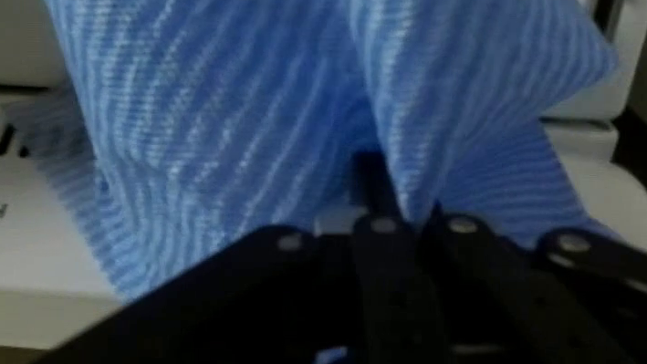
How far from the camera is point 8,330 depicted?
261mm

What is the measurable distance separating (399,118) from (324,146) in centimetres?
2.7

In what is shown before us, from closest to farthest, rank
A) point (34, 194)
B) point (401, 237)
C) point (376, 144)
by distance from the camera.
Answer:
point (401, 237)
point (376, 144)
point (34, 194)

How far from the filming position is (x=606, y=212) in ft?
1.011

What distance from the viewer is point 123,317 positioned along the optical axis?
0.100 meters

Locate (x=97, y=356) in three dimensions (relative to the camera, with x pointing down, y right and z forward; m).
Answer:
(0.024, -0.031, 0.091)

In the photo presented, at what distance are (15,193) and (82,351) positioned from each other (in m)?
0.204

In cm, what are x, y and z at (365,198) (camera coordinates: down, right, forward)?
(0.3, 0.9, 14.8)

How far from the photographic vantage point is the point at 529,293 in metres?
0.104

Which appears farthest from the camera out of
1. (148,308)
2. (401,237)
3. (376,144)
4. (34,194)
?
(34,194)

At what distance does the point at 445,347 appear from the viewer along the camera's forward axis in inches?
3.61

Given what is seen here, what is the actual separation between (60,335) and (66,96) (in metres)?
0.113

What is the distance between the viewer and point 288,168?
0.542ft

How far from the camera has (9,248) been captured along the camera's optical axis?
25.8 cm

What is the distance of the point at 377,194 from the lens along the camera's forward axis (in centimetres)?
14.7

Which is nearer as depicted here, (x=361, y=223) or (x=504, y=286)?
(x=504, y=286)

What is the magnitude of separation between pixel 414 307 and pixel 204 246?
8.9 centimetres

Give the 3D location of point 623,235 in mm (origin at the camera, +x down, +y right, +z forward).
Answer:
(22, 125, 299)

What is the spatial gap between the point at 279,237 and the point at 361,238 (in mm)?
15

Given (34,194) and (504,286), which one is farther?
(34,194)

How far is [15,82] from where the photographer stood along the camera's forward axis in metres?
0.314

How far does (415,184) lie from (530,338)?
53mm
